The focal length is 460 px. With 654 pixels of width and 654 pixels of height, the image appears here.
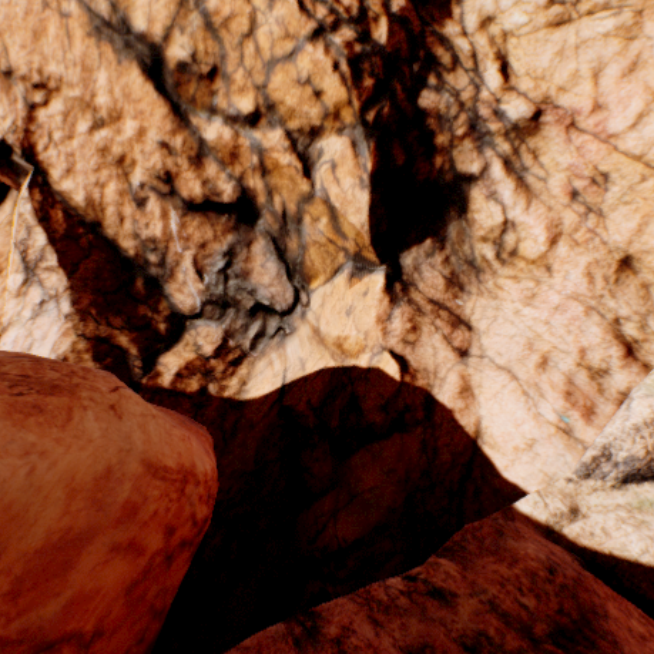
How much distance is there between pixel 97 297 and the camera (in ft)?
48.1

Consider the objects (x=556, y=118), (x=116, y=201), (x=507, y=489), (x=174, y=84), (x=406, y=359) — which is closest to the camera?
(x=507, y=489)

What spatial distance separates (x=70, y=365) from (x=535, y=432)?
8474 mm

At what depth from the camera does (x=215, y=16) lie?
12.4 metres

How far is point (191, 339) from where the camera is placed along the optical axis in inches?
598

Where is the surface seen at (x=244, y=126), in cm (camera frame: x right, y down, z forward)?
(-228, -544, 1313)

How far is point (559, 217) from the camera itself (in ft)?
38.4

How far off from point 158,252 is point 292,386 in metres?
6.80

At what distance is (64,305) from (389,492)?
11191mm

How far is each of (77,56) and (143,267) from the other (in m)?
6.18

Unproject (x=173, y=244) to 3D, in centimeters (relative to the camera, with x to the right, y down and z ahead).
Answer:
(-508, -264, 1534)

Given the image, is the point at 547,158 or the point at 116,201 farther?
the point at 116,201

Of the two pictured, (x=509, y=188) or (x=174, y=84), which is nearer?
(x=509, y=188)

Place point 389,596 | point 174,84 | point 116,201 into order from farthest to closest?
point 116,201 > point 174,84 > point 389,596

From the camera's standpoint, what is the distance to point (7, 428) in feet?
13.5

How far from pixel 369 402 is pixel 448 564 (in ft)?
16.7

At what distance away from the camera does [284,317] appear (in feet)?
49.8

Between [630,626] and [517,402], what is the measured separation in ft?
16.3

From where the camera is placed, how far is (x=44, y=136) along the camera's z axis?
15254 millimetres

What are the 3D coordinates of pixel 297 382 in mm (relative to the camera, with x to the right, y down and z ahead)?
(-861, 1642, 12912)

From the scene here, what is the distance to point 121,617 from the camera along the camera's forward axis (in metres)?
4.99

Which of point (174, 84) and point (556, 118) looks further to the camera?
point (174, 84)

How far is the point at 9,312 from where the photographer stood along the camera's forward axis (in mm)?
14134
